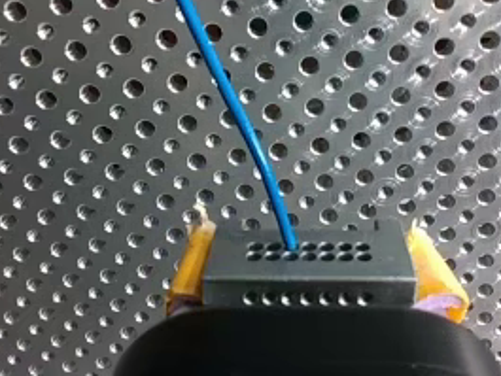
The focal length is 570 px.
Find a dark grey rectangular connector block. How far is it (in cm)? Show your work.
Location: (346, 269)
Edges: (207, 266), (411, 266)
Size in the image = 411 − 207 = 204 px
True size ≈ 3.9 cm
Distance = focal length × true size / size in the image = 570 × 3.9 / 204 = 10.9 cm
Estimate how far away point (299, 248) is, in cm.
11.3
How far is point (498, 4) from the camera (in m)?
0.246
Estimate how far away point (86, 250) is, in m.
0.298
